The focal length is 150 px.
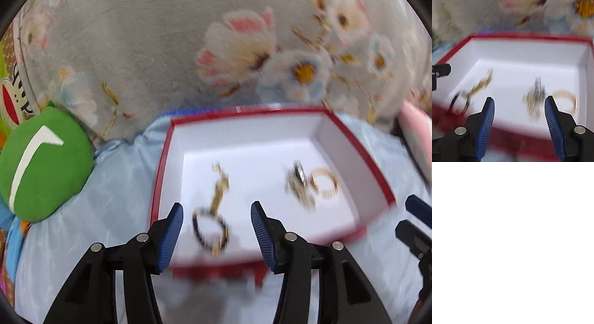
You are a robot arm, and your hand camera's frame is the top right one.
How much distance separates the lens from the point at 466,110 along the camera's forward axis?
31.9cm

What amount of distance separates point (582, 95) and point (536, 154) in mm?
162

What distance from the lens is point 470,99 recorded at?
34.4 centimetres

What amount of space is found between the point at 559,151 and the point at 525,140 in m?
0.144

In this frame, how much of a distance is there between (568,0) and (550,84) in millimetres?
233

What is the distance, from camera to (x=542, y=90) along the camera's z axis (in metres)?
0.336

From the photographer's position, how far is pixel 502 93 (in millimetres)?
347

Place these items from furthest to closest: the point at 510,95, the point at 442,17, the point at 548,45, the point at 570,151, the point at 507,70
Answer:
the point at 442,17 → the point at 507,70 → the point at 548,45 → the point at 510,95 → the point at 570,151

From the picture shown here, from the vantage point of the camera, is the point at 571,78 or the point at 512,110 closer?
the point at 512,110

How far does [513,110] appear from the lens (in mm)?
307

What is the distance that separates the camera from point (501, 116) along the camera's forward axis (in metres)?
0.302

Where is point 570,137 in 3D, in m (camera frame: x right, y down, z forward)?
(0.030, 0.031, 0.074)

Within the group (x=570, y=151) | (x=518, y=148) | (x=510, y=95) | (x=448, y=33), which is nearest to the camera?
(x=570, y=151)

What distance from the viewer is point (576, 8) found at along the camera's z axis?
1.178 ft

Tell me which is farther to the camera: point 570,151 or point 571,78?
point 571,78

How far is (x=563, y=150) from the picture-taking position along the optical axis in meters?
0.069

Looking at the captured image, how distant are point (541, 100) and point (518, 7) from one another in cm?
28.1

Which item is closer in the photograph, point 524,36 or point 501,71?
point 524,36

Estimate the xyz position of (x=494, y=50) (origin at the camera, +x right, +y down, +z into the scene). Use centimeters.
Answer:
(-5.3, -8.5, 42.8)

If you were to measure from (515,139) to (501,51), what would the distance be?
0.892 ft

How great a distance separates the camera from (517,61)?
0.426 metres

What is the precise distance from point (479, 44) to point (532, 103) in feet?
0.769

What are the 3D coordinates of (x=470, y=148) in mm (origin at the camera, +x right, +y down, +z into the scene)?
(-21, 35, 71)
